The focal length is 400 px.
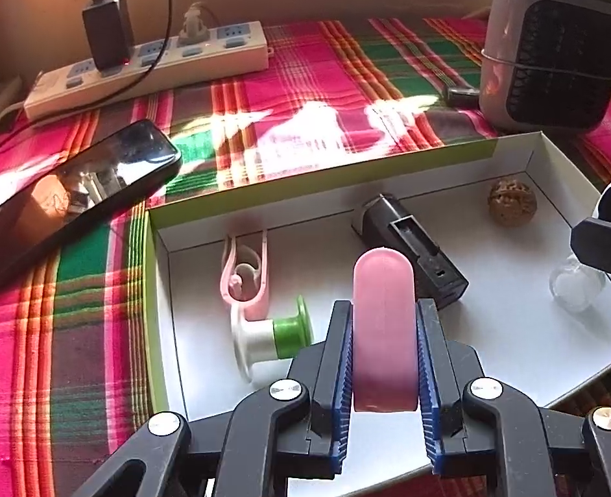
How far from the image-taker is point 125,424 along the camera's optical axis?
0.16 m

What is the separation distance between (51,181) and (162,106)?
0.12 metres

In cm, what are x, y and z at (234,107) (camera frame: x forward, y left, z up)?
(30.8, 6.1, 11.2)

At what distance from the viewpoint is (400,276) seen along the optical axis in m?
0.11

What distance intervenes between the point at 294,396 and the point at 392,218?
130mm

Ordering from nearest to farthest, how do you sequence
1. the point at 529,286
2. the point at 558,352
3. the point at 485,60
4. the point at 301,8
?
the point at 558,352 → the point at 529,286 → the point at 485,60 → the point at 301,8

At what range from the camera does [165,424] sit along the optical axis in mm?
74

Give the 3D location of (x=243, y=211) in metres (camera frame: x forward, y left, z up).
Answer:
(0.206, 0.032, 0.019)

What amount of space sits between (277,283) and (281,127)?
133 mm

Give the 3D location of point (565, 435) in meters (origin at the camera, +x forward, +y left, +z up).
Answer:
(0.061, -0.049, -0.039)

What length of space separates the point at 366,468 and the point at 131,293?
5.72 inches

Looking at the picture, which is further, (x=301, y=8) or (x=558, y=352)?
(x=301, y=8)

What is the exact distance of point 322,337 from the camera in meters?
0.18

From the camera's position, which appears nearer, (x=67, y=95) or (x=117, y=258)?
(x=117, y=258)

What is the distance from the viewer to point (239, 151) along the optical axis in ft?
0.88

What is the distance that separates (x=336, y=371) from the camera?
0.09 metres

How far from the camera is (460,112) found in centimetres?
29.0

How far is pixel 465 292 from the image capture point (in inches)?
7.48

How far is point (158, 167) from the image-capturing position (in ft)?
0.81

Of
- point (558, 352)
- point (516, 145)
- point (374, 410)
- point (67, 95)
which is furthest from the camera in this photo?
point (67, 95)

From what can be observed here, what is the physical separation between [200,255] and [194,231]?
14mm

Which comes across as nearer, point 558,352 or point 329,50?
point 558,352

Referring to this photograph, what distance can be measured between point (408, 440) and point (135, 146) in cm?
25.0
